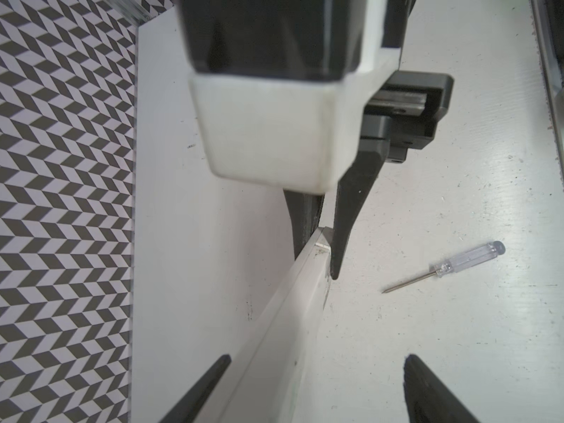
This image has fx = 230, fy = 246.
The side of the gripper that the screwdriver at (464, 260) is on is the right.
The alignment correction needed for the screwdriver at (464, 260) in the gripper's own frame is 17.8 cm right and 6.6 cm down.
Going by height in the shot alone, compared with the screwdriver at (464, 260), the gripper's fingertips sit lower.
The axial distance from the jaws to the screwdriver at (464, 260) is 17.2 cm.
